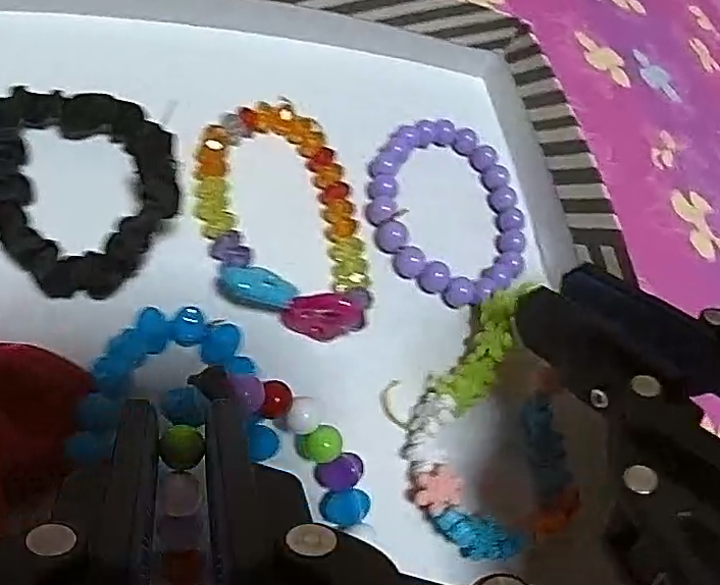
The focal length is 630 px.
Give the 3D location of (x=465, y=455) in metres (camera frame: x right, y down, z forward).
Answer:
(0.033, 0.047, 0.180)

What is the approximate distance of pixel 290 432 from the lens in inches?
6.27

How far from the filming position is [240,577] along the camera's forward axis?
3.04 inches

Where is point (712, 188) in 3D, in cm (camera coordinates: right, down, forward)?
(20.8, -5.4, 31.7)

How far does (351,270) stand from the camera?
0.609 ft

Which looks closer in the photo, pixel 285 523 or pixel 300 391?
pixel 285 523

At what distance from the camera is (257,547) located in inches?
3.26

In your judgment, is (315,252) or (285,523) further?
(315,252)

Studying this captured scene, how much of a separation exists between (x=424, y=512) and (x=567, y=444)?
2.32 inches

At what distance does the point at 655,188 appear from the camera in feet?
0.946

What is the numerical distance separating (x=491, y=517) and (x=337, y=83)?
0.156m

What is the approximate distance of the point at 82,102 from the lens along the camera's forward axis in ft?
0.533

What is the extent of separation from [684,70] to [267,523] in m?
0.421

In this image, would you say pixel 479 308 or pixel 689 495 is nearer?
pixel 689 495

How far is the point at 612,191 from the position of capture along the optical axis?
270 millimetres

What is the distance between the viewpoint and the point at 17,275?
145 millimetres

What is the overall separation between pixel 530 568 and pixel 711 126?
1.034 ft
